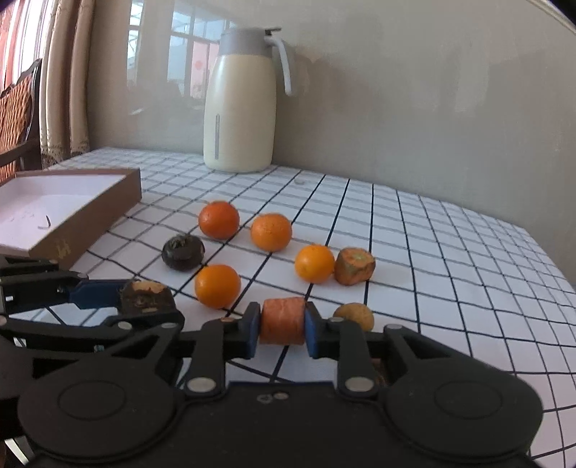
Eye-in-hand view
Prompt: What's the depth to the spot at pixel <273, 403>?
Response: Looking through the camera, the spot at pixel <273, 403> is about 0.052 m away.

Prompt: The spot at pixel <55, 271> is how far from the camera?
Response: The camera is separated from the spot at pixel <55, 271> by 0.131 m.

Prompt: Under 0.042 m from the camera, the spot at pixel <60, 329>? Reply YES or NO.
Response: NO

Prompt: Could you tell me how far apart the spot at pixel <297, 54> and the spot at pixel <55, 271> really are?
Response: The estimated distance from the spot at pixel <55, 271> to the spot at pixel <297, 54> is 0.532 m.

Prompt: Taking depth into account, what's the distance between the spot at pixel <60, 329> and the spot at pixel <445, 112>?
Response: The distance separating the spot at pixel <60, 329> and the spot at pixel <445, 112> is roughly 0.591 m.

Prompt: how far is the spot at pixel <402, 172> from the spot at pixel <493, 275> in real life
Response: A string stretched from the spot at pixel <493, 275> to the spot at pixel <402, 172> would measure 0.291 m.

Prompt: Give me the range from the camera to the spot at pixel <445, 112>.
Response: Relative to the camera, the spot at pixel <445, 112> sits at a depth of 0.399 m.

